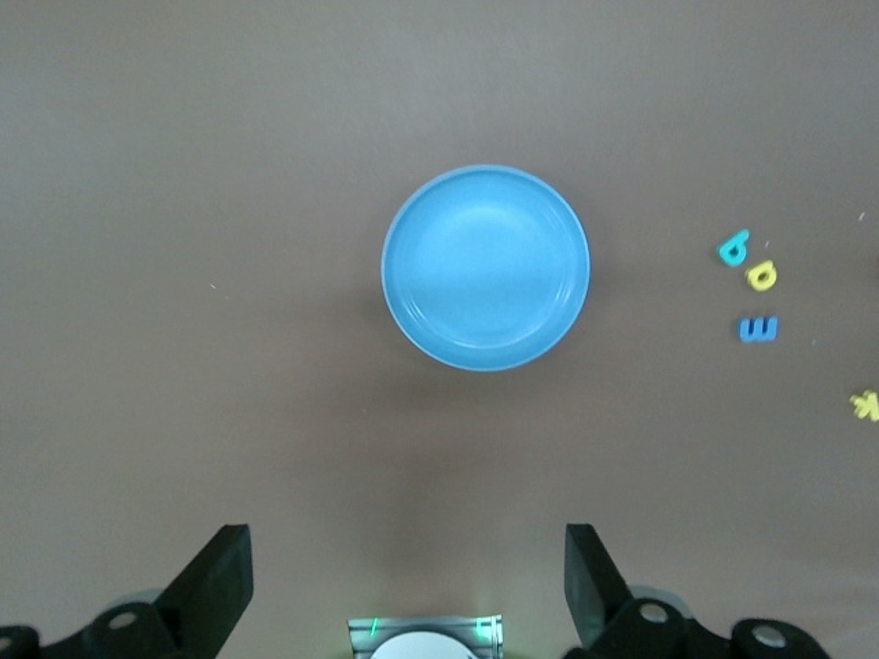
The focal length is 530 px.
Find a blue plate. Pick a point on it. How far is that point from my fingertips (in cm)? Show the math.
Where the fingertips would meet: pixel (410, 536), depth: about 16.4 cm
Blue plate: pixel (486, 250), depth: about 52.0 cm
Ahead = object depth - fingertip depth = 52.0 - 16.4 = 35.6 cm
Right of the fingertips: about 5.2 cm
Down from the fingertips: about -14.5 cm
Straight-line distance = sqrt(ahead^2 + right^2 + down^2) = sqrt(35.6^2 + 5.2^2 + (-14.5)^2) = 38.8 cm
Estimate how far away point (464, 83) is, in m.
0.482
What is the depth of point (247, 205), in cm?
52.0
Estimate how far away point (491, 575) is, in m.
0.639
